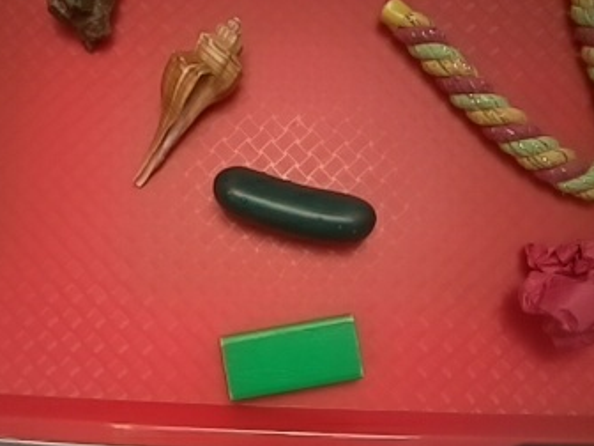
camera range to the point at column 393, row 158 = 0.287 m
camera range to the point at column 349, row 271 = 0.277 m
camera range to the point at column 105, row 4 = 0.284 m
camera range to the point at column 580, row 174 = 0.278 m
